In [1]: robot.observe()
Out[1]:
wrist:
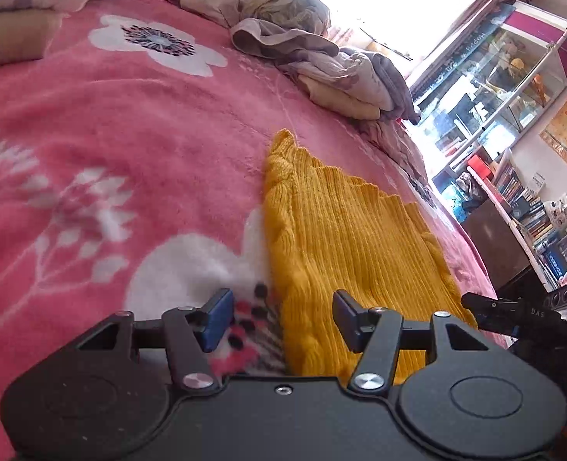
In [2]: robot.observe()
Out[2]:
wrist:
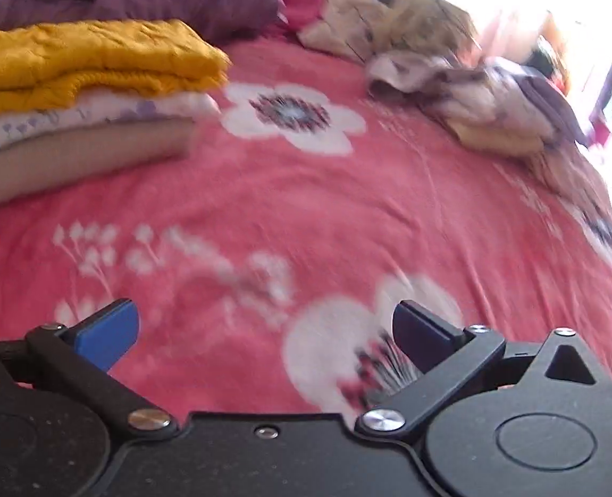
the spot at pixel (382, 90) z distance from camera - 68.4 cm
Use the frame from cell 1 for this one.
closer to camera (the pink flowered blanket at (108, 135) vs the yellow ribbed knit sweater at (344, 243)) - the pink flowered blanket
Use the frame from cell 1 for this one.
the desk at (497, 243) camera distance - 100.0 cm
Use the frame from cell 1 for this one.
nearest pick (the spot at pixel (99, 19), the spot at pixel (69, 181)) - the spot at pixel (69, 181)
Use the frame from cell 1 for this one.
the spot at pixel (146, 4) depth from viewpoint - 42.8 cm
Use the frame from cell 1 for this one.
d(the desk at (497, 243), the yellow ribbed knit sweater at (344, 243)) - 116.7 cm
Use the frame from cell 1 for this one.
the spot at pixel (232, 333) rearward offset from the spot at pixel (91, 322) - 4.2 cm
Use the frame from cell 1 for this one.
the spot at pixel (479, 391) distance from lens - 4.8 cm
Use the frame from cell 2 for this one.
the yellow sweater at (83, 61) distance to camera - 29.3 cm
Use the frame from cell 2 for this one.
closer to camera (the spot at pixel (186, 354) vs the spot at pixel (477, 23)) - the spot at pixel (186, 354)
